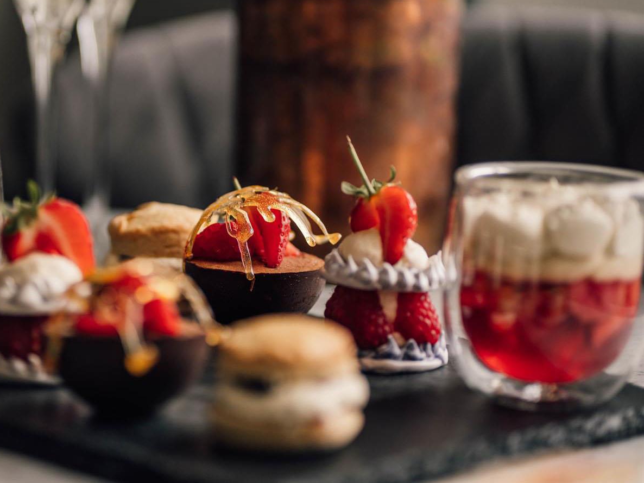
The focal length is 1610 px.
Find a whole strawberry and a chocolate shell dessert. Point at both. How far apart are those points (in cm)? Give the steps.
Whole strawberry: pixel (382, 210), depth ≈ 63.7 cm
Chocolate shell dessert: pixel (256, 254), depth ≈ 68.8 cm
Offset in the image plane ≈ 5.3 cm
Depth offset = 68.8 - 63.7 = 5.1 cm
Total distance = √(offset in the image plane² + depth offset²) = √(5.3² + 5.1²) = 7.4 cm
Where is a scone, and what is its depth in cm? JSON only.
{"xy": [289, 386], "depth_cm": 52.1}
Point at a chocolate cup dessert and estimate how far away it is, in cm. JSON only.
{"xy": [122, 386], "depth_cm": 54.3}
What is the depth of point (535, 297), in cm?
57.4
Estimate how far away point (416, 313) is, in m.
0.638
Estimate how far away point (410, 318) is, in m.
0.638
